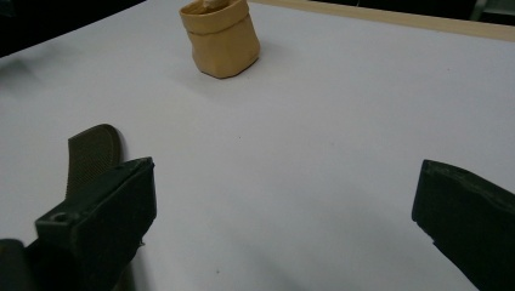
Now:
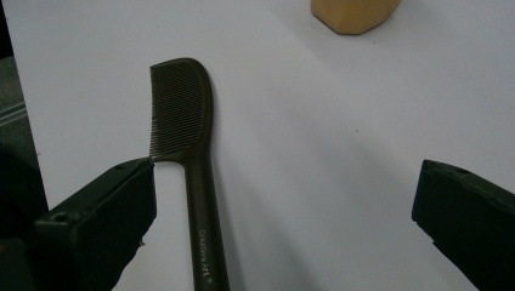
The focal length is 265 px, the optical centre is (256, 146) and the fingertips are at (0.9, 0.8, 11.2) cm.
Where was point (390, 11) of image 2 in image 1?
[253, 54]
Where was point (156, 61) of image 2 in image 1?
[74, 133]
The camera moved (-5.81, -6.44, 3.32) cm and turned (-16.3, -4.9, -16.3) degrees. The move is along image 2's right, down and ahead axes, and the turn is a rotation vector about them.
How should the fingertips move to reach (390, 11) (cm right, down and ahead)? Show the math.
In image 1: (253, 54)
Lens distortion: small
Corrected for the turn = (253, 54) rotated by (16.3, 4.9, 16.3) degrees = (319, -36)
Parallax in x = 319 - 390 = -71 px
Pixels from centre = 319 - 256 = 63 px
Depth = (focal length * move right - pixels from centre * move ahead) / parallax = (265 * (-5.81) - 63 * 3.32) / (-71) = (-1539.65 - 209.16) / (-71) = -1748.81 / (-71) = 24.6 cm
Right of the camera: about 12.6 cm
Down from the camera: about -12.7 cm
From the fingertips = (right, down, depth) - fingertips = (12.6, -12.7, 24.6) - (0.9, 0.8, 11.2) = (11.7, -13.5, 13.4) cm
Between the fingers? no
